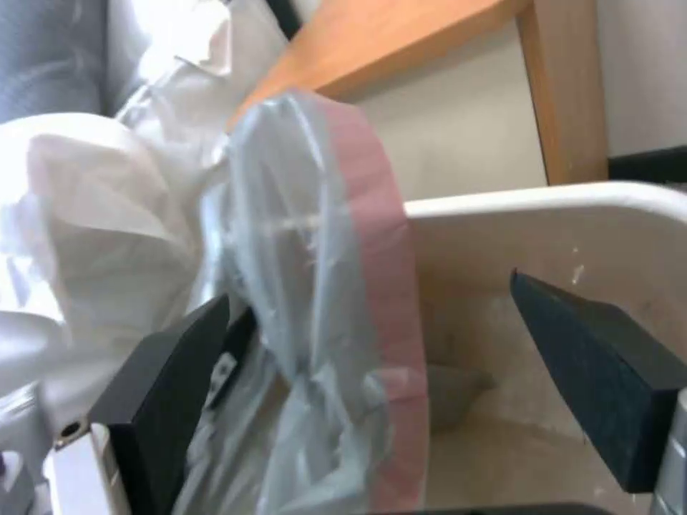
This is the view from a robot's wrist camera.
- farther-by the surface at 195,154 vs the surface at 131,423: 44.9 centimetres
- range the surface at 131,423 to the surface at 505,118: 31.6 centimetres
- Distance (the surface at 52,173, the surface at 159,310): 17.7 centimetres
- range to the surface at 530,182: 32.6 centimetres
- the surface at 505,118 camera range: 29.9 centimetres
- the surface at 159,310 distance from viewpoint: 43.1 centimetres
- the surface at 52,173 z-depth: 28.7 centimetres
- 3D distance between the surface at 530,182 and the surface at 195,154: 45.1 centimetres
